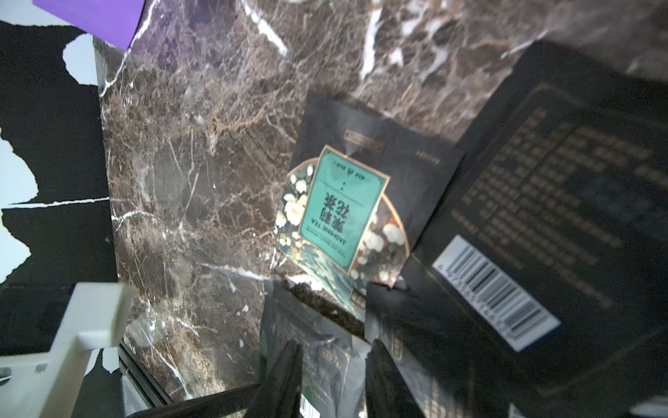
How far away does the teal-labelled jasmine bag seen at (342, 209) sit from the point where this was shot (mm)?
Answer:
About 114 mm
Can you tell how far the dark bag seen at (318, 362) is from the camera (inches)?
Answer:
About 5.3 in
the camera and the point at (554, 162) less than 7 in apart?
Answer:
Yep
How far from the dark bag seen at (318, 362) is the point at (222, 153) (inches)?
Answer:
About 5.8 in
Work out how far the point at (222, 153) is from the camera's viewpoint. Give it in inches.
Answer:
About 6.9 in
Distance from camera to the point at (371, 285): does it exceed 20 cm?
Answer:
Nope
